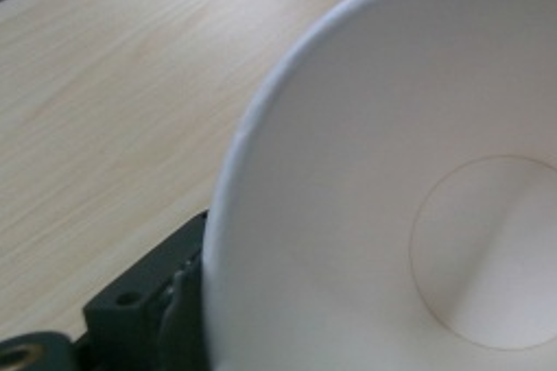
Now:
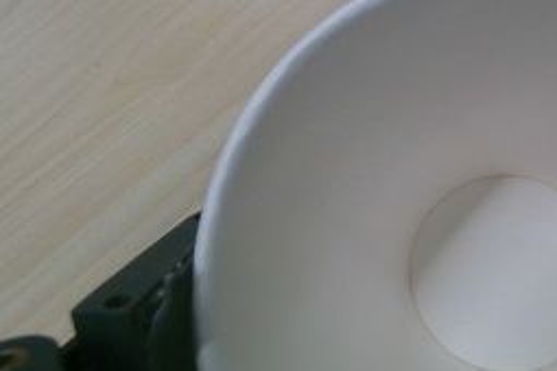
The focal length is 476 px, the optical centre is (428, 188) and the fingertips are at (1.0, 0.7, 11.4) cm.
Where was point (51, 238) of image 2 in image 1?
[50, 280]
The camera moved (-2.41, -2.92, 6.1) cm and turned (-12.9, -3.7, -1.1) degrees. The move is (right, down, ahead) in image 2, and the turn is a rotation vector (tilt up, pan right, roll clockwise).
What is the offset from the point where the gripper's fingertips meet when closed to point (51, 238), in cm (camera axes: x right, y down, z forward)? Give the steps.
Match in image 1: (50, 280)
Lens distortion: small
With the camera's turn undone = (50, 280) rotated by (12.9, 3.7, 1.1) degrees = (102, 163)
Parallax in y = 163 - 238 = -75 px
Pixels from centre = 163 - 188 = -25 px
Depth = (focal length * move down - pixels from centre * move ahead) / parallax = (476 * (-2.92) - (-25) * 6.1) / (-75) = (-1389.92 - (-152.5)) / (-75) = -1237.42 / (-75) = 16.5 cm
Right of the camera = (x - centre x) * depth / focal length = (51 - 428) * 16.5 / 476 = -13.1 cm
Down from the camera = (y - centre y) * depth / focal length = (238 - 188) * 16.5 / 476 = 1.7 cm
Offset = (right, down, depth) - fingertips = (-13.1, 1.7, 16.5) - (1.0, 0.7, 11.4) = (-14.1, 1.0, 5.1) cm
If I closed now, would that point be between the fingertips? no
